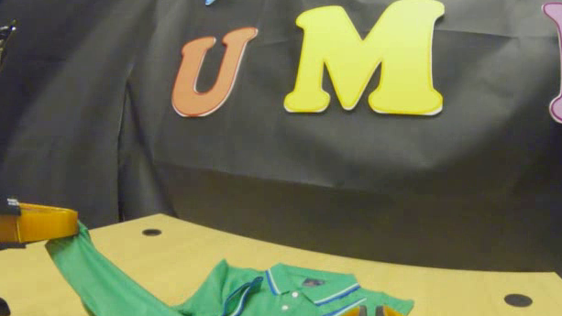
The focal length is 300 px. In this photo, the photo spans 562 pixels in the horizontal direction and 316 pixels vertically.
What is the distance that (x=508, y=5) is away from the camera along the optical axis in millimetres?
410

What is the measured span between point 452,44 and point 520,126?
23.1 cm

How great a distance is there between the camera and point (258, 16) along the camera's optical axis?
0.78m

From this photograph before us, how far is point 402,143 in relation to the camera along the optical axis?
51.4 cm

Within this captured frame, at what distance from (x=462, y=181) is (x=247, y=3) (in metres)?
0.84

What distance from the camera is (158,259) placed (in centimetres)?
56.8

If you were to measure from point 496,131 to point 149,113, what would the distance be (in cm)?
99.4

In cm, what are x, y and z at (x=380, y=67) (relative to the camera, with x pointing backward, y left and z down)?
(-55.7, -19.1, -21.5)

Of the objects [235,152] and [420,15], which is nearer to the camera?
[420,15]

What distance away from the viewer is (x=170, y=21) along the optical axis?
100.4 cm

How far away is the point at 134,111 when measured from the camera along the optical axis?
984mm

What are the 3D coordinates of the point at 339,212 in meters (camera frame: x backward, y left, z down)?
(-0.587, -0.118, 0.126)

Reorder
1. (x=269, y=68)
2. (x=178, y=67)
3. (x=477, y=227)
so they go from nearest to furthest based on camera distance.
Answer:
(x=477, y=227)
(x=269, y=68)
(x=178, y=67)

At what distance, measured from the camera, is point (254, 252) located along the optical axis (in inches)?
24.72

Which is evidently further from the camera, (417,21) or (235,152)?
(235,152)

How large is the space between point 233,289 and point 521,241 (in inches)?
21.45

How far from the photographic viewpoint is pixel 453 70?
46.8 cm

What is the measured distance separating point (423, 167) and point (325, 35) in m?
0.41

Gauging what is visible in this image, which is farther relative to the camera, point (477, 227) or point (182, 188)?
point (182, 188)

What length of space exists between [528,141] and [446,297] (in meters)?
0.35

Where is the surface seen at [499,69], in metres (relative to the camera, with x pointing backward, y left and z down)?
(-0.414, -0.383, -0.203)

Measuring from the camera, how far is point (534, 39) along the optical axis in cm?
36.8

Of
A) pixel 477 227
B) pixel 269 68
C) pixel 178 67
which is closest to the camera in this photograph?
pixel 477 227
